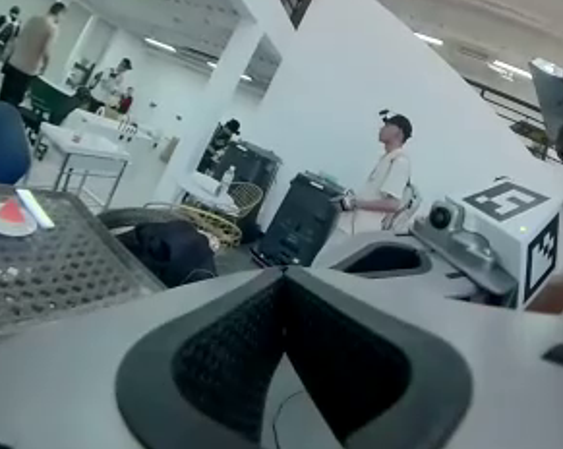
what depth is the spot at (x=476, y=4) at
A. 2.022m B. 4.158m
B.
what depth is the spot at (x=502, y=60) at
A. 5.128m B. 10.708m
A.
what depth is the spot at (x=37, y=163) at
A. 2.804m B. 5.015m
A.
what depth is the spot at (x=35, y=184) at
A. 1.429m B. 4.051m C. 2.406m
C.
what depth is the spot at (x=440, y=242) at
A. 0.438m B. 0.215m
B.
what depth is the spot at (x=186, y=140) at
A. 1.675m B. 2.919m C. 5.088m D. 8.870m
B.
